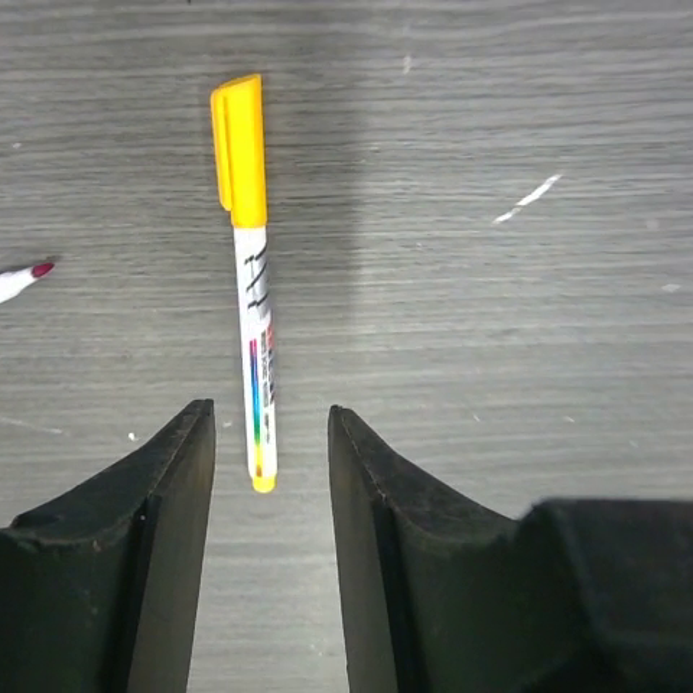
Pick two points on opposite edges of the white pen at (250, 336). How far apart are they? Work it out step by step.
Real size ≈ 14.3 cm
Opposite edges: (235, 79), (259, 491)
Size in the image = sqrt((259 - 235)^2 + (491 - 79)^2) = 413 px
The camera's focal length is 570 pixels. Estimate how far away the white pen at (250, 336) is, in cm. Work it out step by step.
Depth = focal length * real size / size in the image = 570 * 14.3 / 413 = 19.7 cm
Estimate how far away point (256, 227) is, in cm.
17.3
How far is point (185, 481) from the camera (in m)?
0.097
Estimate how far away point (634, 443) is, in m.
0.214
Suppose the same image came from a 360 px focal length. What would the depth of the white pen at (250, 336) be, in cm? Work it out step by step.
Depth = focal length * real size / size in the image = 360 * 14.3 / 413 = 12.5 cm
